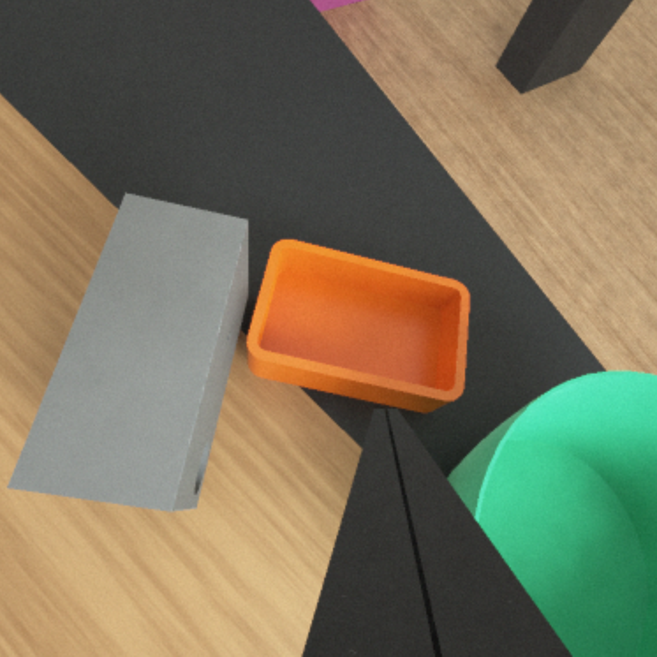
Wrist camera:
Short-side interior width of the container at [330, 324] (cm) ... 7
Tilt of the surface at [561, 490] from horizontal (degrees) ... 0
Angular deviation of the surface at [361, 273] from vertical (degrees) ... 1
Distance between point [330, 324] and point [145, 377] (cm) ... 13
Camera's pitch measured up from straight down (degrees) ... 23
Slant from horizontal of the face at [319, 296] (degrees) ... 0
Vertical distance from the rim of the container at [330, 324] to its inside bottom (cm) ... 3
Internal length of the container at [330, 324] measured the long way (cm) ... 11
